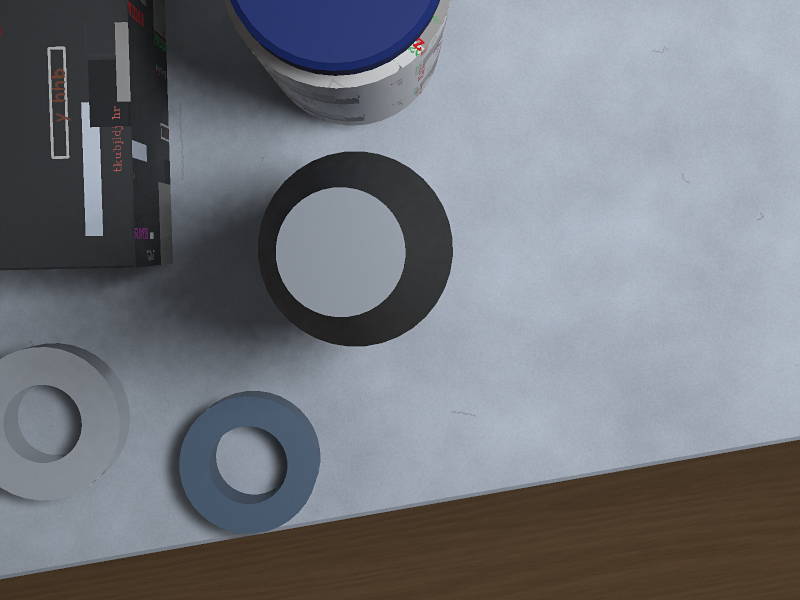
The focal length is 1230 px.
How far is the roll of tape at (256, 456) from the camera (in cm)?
49.9
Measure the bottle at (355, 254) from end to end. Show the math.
True size ≈ 5.9 cm
Endpoints: (355, 151), (355, 345)
Apparent size = 345 − 151 = 194 px
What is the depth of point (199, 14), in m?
0.51
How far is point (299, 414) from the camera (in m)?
0.51
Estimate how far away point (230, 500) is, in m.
0.50
